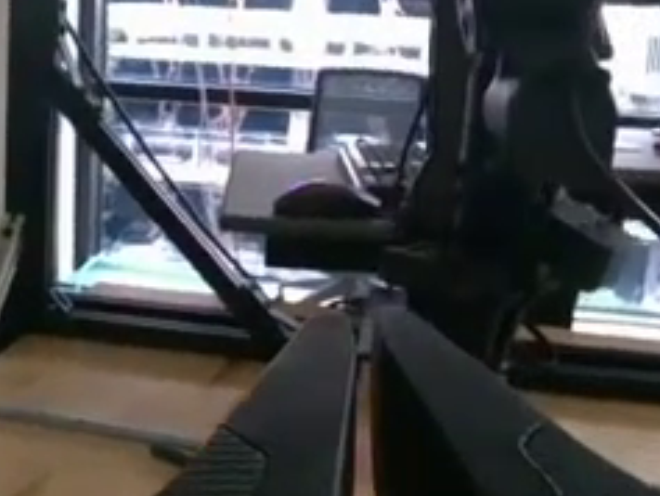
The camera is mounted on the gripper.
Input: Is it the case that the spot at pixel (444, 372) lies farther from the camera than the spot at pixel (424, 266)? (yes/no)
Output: no
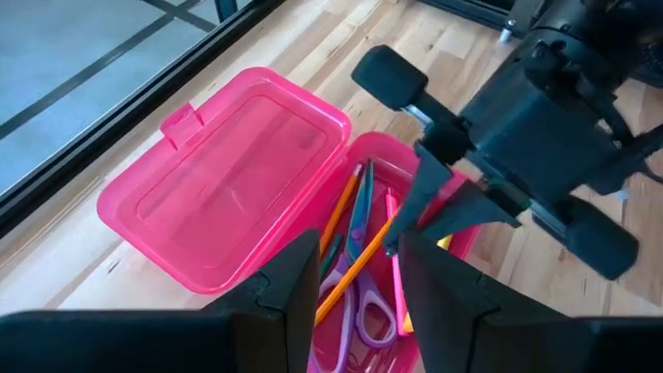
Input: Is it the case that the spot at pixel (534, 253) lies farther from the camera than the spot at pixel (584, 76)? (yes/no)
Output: yes
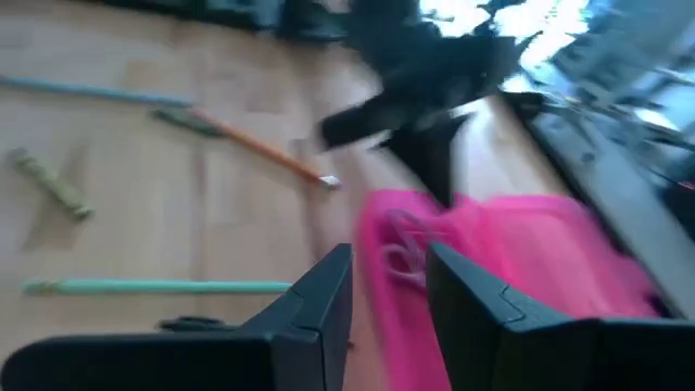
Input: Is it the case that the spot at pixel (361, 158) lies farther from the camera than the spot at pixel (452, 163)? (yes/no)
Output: yes
